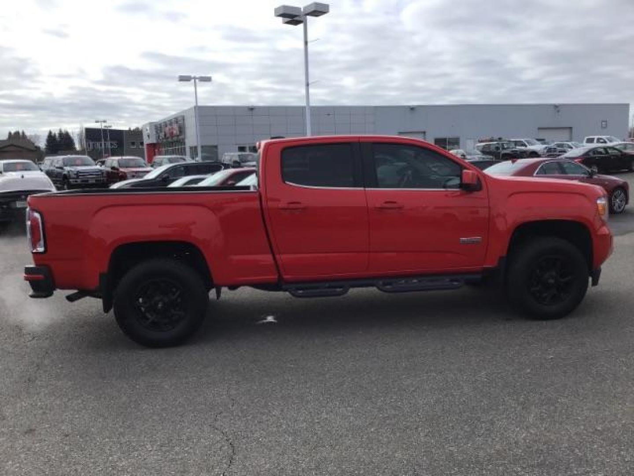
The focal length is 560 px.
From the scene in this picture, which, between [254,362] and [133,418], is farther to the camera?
[254,362]

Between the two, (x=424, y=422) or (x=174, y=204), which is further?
(x=174, y=204)

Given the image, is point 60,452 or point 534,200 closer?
point 60,452

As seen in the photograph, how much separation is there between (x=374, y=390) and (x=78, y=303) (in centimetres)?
444

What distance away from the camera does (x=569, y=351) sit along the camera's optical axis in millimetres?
4828

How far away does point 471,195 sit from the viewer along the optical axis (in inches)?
216

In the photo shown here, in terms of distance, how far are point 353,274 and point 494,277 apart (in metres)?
1.52

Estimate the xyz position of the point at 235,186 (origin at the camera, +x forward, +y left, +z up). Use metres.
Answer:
(6.25, 0.91, 0.57)

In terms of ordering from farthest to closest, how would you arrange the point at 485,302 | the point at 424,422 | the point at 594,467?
the point at 485,302
the point at 424,422
the point at 594,467

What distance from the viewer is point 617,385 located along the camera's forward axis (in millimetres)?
4105

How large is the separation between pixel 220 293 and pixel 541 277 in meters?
3.28

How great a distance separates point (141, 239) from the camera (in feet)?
16.3

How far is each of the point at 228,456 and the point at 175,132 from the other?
6393 centimetres

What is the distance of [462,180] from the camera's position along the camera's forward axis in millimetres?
5359

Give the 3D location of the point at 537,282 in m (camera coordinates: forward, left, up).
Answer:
(5.73, -2.25, -0.45)

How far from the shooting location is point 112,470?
124 inches

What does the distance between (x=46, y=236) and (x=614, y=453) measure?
4583 mm

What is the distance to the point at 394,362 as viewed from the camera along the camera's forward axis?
4699 mm

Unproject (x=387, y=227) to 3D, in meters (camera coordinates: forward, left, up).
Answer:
(5.32, -0.67, 0.10)

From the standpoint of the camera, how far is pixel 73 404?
13.3ft

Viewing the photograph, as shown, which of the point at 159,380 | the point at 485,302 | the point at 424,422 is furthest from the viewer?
the point at 485,302

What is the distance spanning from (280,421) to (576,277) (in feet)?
11.9

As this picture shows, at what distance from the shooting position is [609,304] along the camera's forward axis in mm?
6305
